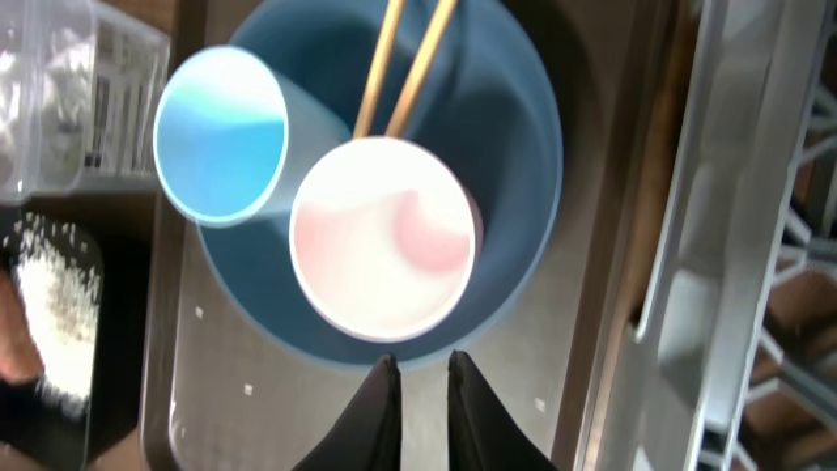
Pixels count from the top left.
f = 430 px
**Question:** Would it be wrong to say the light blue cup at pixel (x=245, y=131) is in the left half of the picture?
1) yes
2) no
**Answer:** 2

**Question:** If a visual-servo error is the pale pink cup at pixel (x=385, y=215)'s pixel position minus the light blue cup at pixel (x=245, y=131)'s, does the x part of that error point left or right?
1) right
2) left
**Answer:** 1

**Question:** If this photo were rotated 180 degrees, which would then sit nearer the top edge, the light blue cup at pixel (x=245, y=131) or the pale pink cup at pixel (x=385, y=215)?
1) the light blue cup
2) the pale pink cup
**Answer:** 2

